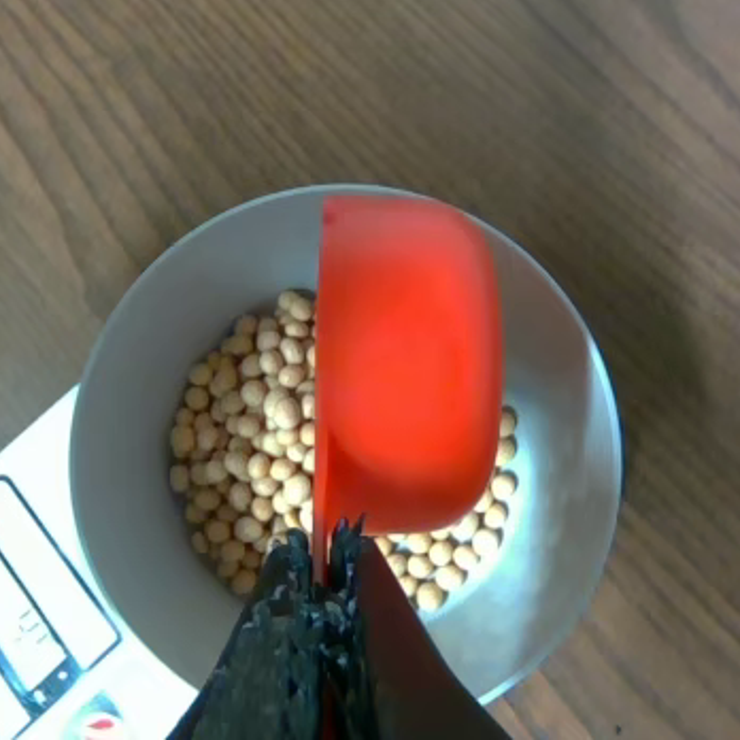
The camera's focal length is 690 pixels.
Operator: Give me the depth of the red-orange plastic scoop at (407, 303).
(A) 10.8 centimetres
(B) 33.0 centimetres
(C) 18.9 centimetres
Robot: A
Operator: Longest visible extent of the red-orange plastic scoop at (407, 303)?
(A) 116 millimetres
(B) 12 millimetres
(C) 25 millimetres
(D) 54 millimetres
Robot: D
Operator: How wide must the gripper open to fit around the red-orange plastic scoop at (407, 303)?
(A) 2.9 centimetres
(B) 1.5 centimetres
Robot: A
